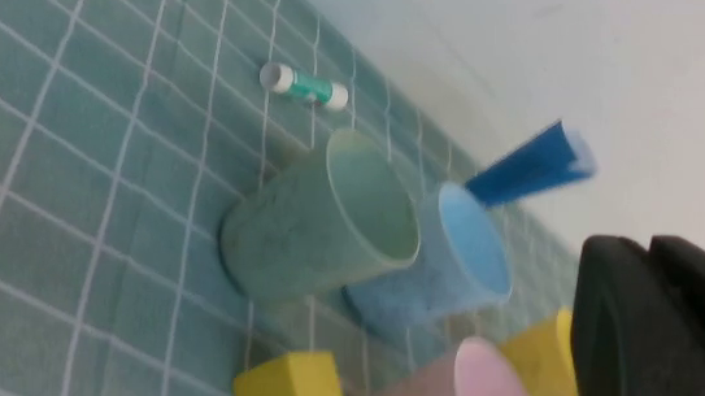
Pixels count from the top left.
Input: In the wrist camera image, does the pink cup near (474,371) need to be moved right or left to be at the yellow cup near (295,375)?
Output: Left
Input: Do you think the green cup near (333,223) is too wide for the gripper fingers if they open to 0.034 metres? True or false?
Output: True
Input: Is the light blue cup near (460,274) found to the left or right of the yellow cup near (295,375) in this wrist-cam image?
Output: Right
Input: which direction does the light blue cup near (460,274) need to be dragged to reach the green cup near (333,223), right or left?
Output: Left
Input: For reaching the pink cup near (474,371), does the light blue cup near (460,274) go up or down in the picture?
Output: Down
